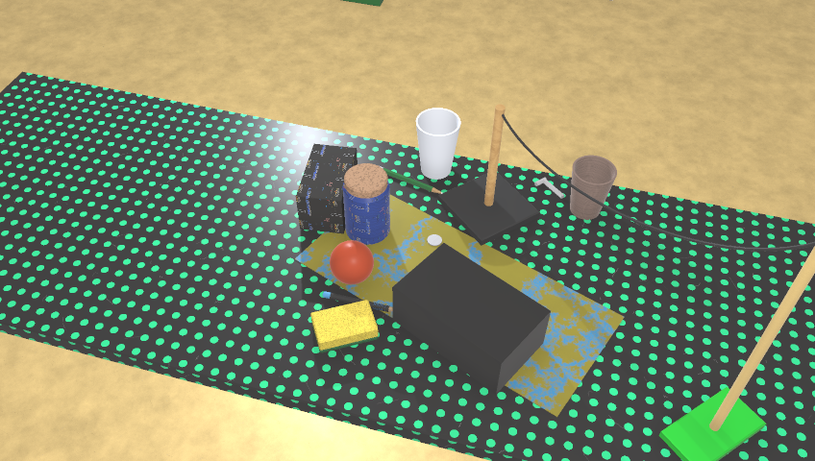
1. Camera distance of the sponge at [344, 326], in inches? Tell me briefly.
Maybe 43.1in.
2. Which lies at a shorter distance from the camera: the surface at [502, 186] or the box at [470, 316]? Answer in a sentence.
The box at [470, 316] is nearer.
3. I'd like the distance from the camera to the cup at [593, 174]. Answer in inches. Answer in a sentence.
I'd say 50.2in.
